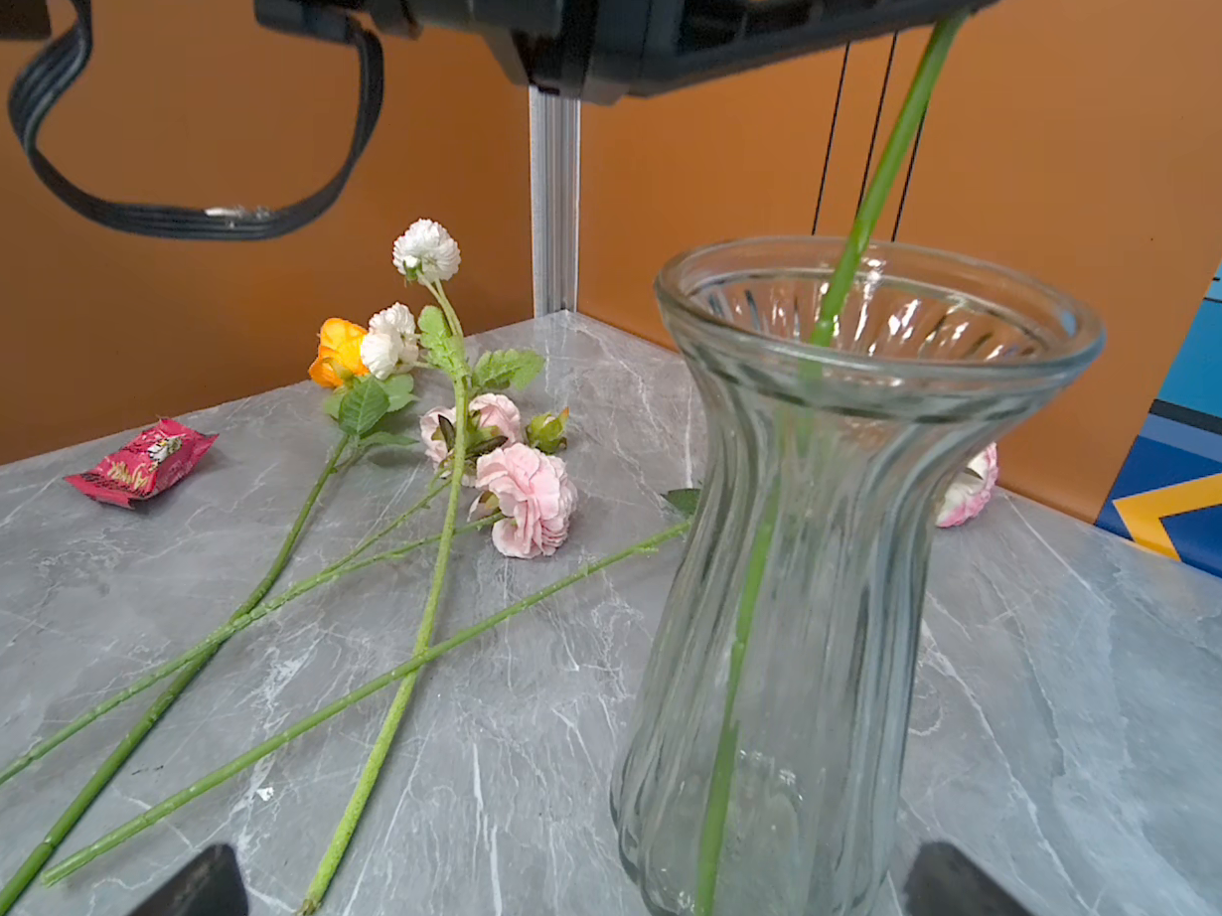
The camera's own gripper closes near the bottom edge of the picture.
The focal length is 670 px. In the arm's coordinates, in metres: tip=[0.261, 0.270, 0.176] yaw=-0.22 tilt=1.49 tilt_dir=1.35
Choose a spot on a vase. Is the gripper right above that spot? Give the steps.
Vase: at (808, 644)
Where the gripper would land: below the picture
Offset right in the picture ~ 0.065 m
Offset up in the picture ~ 0.078 m
Picture right, in the arm's axes = (cos(yaw), sin(yaw)) = (cos(-0.22), sin(-0.22)) = (0.976, -0.218)
Picture up, in the arm's axes = (-sin(yaw), cos(yaw)) = (0.218, 0.976)
Move = offset right * picture right + offset up * picture up = 0.065 * (0.976, -0.218) + 0.078 * (0.218, 0.976) = (0.080, 0.062) m
Goal = tip + move = (0.261, 0.270) + (0.080, 0.062) = (0.341, 0.332) m
Length of the move = sqrt(0.080**2 + 0.062**2) = 0.101 m
Lined up (within 0.02 m)? 0.101 >= 0.02, so no
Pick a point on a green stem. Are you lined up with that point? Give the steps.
Green stem: at (212, 780)
Where the gripper would land: below the picture
Offset right in the picture ~ -0.150 m
Offset up in the picture ~ 0.130 m
Picture right, in the arm's axes = (cos(yaw), sin(yaw)) = (cos(-0.22), sin(-0.22)) = (0.976, -0.218)
Picture up, in the arm's axes = (-sin(yaw), cos(yaw)) = (0.218, 0.976)
Move = offset right * picture right + offset up * picture up = -0.150 * (0.976, -0.218) + 0.130 * (0.218, 0.976) = (-0.118, 0.160) m
Goal = tip + move = (0.261, 0.270) + (-0.118, 0.160) = (0.143, 0.430) m
Length of the move = sqrt((-0.118)**2 + 0.160**2) = 0.199 m
Lined up (within 0.02 m)? 0.199 >= 0.02, so no
